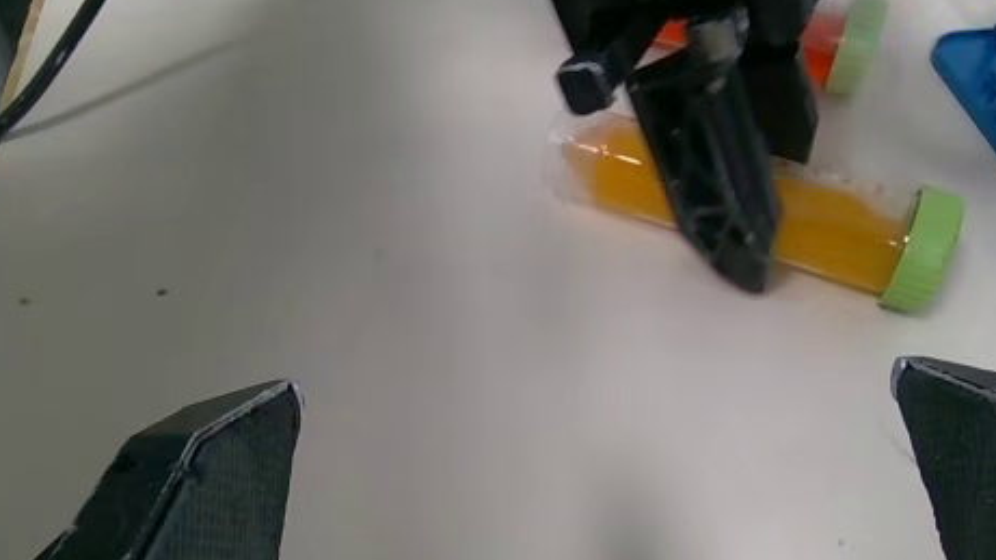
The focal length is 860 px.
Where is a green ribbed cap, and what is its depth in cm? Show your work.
Pixel: (938, 221)
Opposite edges: (904, 312), (948, 192)
Apparent size = sqrt((948 - 904)^2 + (312 - 192)^2) = 128 px
Actual size ≈ 3.4 cm
Depth = focal length * actual size / apparent size = 860 * 3.4 / 128 = 22.8 cm
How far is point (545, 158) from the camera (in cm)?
26.7
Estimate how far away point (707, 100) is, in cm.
19.6
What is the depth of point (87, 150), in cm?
26.5
